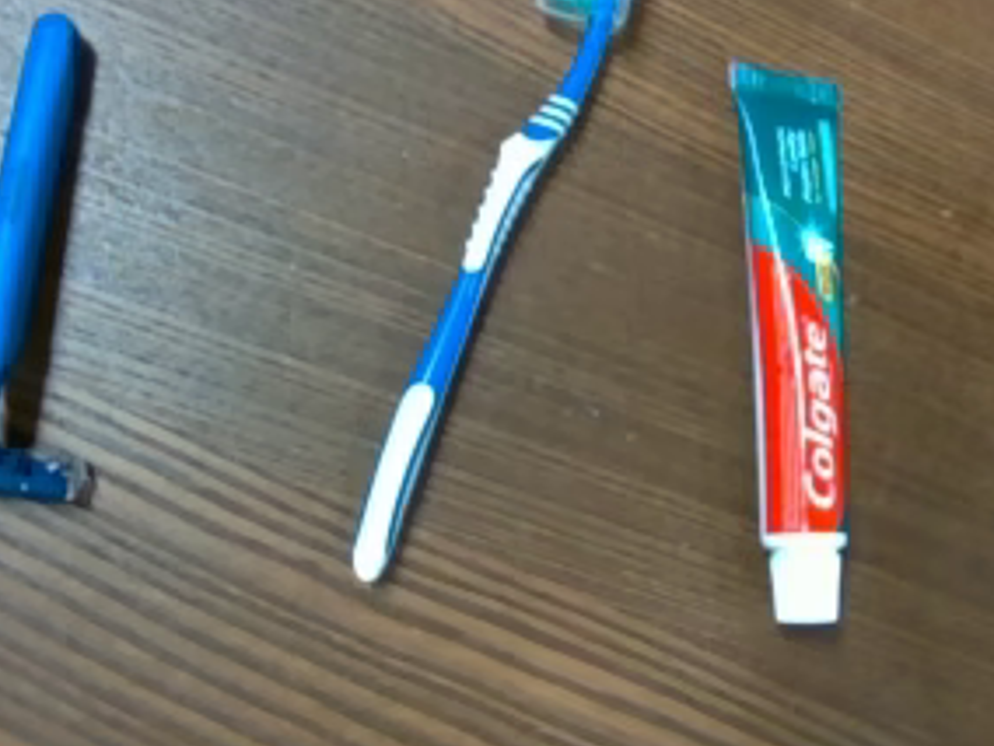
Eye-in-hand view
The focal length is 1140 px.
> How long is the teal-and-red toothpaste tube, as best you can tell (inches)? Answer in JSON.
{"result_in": 5.6}
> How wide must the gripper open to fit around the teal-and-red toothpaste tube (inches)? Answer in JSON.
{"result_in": 0.9}
